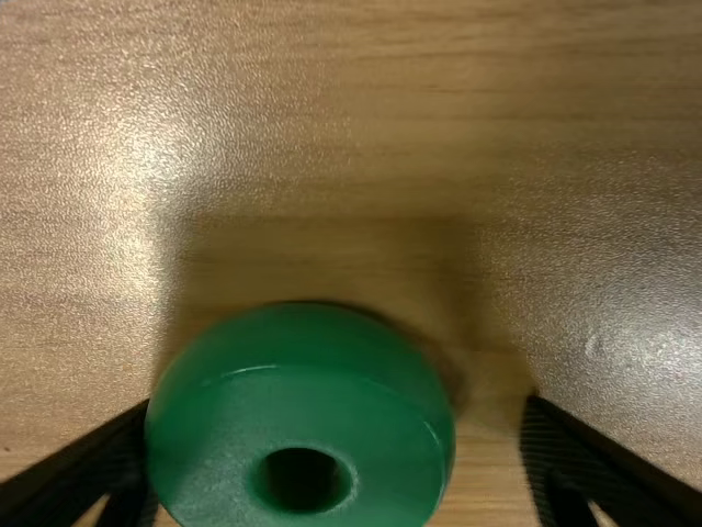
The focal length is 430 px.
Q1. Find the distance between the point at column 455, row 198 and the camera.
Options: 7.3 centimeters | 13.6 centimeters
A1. 7.3 centimeters

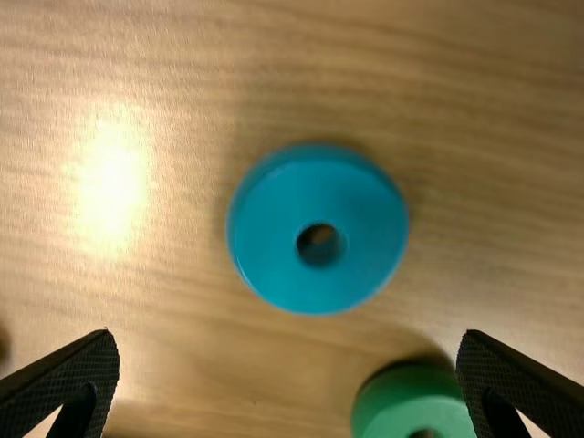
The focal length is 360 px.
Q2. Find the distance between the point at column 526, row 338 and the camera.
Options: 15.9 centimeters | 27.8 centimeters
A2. 15.9 centimeters

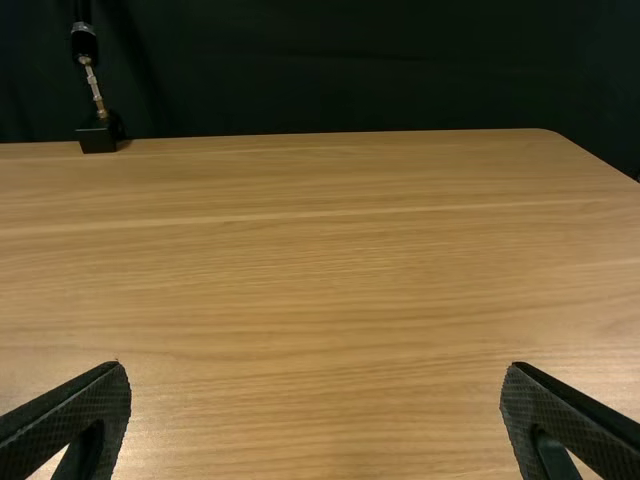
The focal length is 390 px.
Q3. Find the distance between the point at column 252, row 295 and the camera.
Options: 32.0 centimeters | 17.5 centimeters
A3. 32.0 centimeters

